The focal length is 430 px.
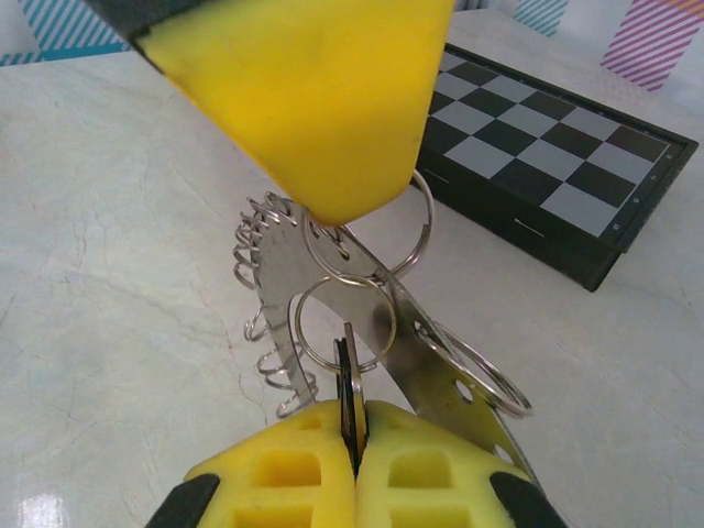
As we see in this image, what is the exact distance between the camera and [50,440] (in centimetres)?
20.8

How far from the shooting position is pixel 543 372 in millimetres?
251

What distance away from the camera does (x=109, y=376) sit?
0.760 ft

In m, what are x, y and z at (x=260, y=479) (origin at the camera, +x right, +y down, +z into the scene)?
(-0.014, 0.034, 0.068)

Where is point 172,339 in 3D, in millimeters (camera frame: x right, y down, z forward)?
(-101, 43, 250)

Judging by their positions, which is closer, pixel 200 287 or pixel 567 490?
pixel 567 490

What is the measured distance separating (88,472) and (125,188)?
213 millimetres

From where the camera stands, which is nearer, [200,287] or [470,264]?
[200,287]

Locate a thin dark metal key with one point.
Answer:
(345,380)

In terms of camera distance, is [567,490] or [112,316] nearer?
[567,490]

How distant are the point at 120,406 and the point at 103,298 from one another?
7.6 centimetres

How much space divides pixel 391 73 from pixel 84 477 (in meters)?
0.230

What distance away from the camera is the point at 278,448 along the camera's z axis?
0.235 ft

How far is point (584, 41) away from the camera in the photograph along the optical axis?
22.79 inches

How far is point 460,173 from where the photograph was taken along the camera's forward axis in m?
0.318

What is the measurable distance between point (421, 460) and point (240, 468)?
2.9 cm

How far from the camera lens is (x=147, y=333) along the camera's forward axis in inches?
9.88

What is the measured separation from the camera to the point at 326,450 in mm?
71
